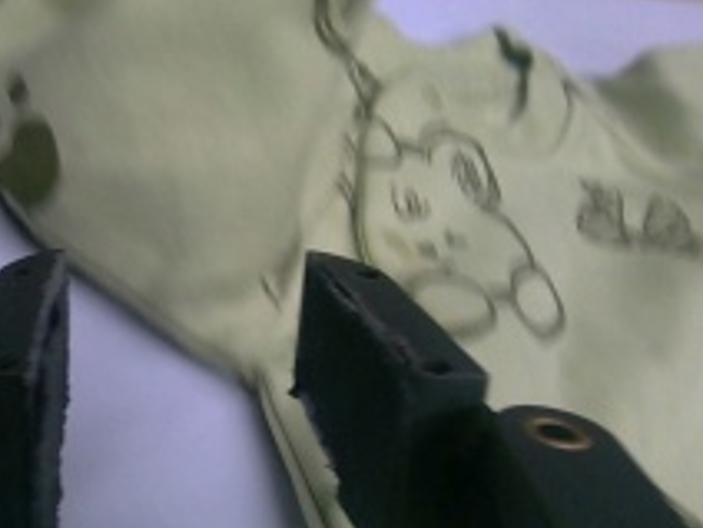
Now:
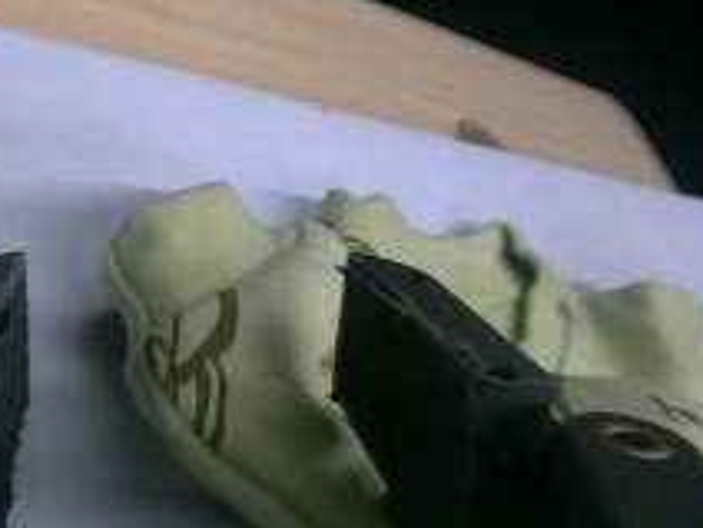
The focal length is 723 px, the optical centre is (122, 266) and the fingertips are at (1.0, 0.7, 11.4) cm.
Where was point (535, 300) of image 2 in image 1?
[533, 82]
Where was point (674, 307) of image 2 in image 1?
[691, 64]
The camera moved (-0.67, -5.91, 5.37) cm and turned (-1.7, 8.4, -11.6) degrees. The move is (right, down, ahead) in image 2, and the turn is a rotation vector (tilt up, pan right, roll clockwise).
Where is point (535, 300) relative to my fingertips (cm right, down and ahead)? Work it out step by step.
Same point in image 1: (533, 82)
Lens distortion: small
With the camera's turn undone = (533, 82) rotated by (1.7, -8.4, 11.6) degrees = (433, 144)
Parallax in y = 144 − 300 = -156 px
Pixels from centre = 144 − 266 = -122 px
Depth = (focal length × move down − pixels from centre × move ahead) / parallax = (723 × (-5.91) − (-122) × 5.37) / (-156) = (-4272.93 − (-655.14)) / (-156) = -3617.79 / (-156) = 23.2 cm
Right of the camera = (x − centre x) × depth / focal length = (535 − 122) × 23.2 / 723 = 13.3 cm
Down from the camera = (y − centre y) × depth / focal length = (300 − 266) × 23.2 / 723 = 1.1 cm
Offset = (right, down, depth) − fingertips = (13.3, 1.1, 23.2) − (1.0, 0.7, 11.4) = (12.3, 0.4, 11.8) cm
Between the fingers? no
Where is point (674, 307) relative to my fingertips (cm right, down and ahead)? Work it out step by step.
Same point in image 1: (691, 64)
Lens distortion: small
With the camera's turn undone = (691, 64) rotated by (1.7, -8.4, 11.6) degrees = (566, 160)
Parallax in y = 160 − 307 = -147 px
Pixels from centre = 160 − 266 = -106 px
Depth = (focal length × move down − pixels from centre × move ahead) / parallax = (723 × (-5.91) − (-106) × 5.37) / (-147) = (-4272.93 − (-569.22)) / (-147) = -3703.71 / (-147) = 25.2 cm
Right of the camera ≈ 19.5 cm
Down from the camera ≈ 1.4 cm
Offset = (right, down, depth) − fingertips = (19.5, 1.4, 25.2) − (1.0, 0.7, 11.4) = (18.5, 0.7, 13.8) cm
Between the fingers? no
